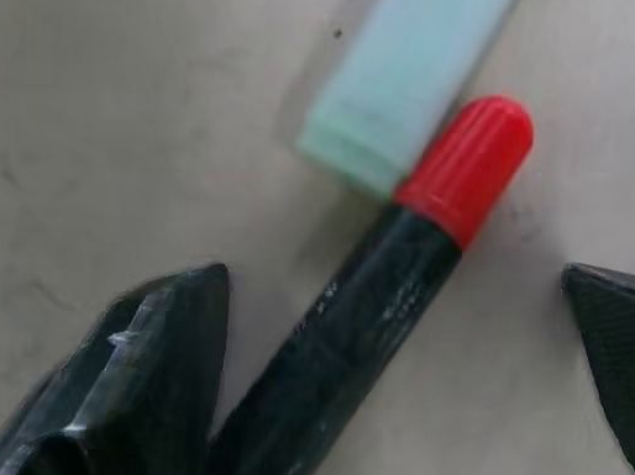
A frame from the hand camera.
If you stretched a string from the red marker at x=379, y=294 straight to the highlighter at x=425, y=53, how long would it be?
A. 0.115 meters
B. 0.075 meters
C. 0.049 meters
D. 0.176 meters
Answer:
C.
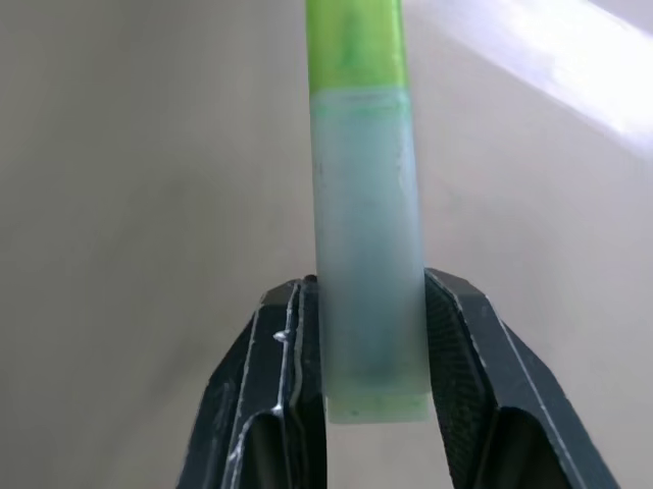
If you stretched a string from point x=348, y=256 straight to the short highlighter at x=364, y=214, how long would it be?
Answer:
0.009 meters
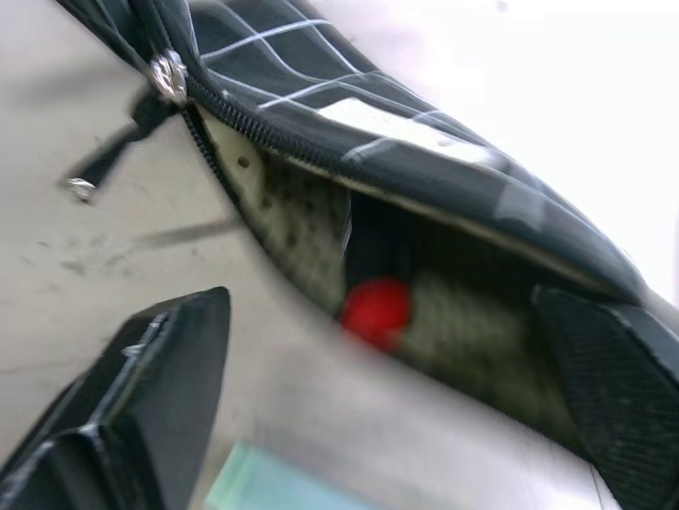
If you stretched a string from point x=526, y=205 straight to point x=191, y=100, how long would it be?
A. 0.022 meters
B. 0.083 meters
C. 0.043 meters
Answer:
B.
